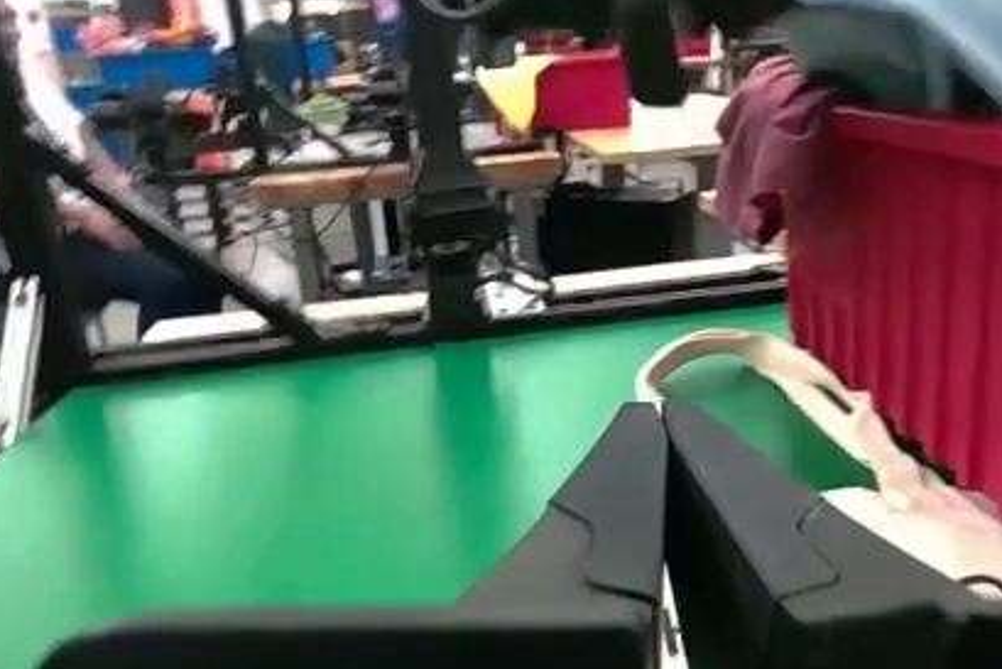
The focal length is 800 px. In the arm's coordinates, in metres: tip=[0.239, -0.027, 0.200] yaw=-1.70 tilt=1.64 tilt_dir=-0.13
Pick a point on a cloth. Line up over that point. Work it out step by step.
Cloth: at (988, 23)
Spot straight below the gripper: below the image
Offset right in the image ≈ 0.191 m
Offset up in the image ≈ 0.298 m
Image right, in the arm's axes = (cos(yaw), sin(yaw)) = (cos(-1.70), sin(-1.70)) = (-0.129, -0.992)
Image up, in the arm's axes = (-sin(yaw), cos(yaw)) = (0.992, -0.129)
Move = offset right * image right + offset up * image up = 0.191 * (-0.129, -0.992) + 0.298 * (0.992, -0.129) = (0.271, -0.228) m
New position = tip + move = (0.239, -0.027) + (0.271, -0.228) = (0.510, -0.255) m
Length of the move = sqrt(0.271^2 + (-0.228)^2) = 0.354 m
Lined up before moving (within 0.02 m)? 0.354 >= 0.02, so no
